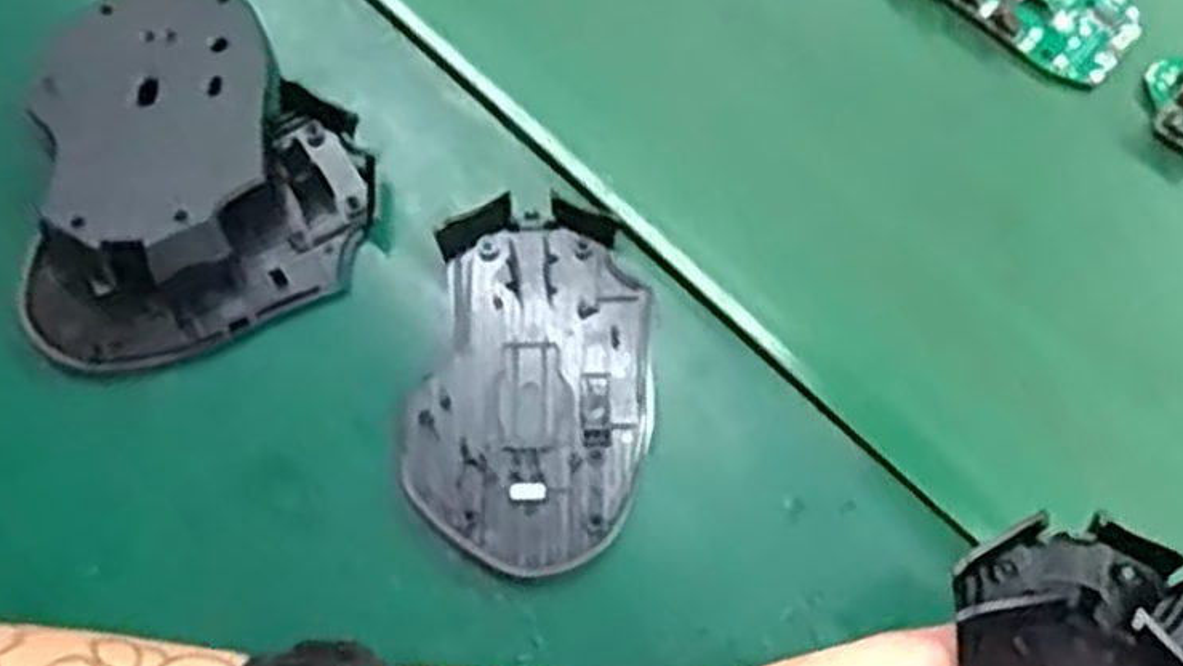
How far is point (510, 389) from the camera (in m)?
0.377
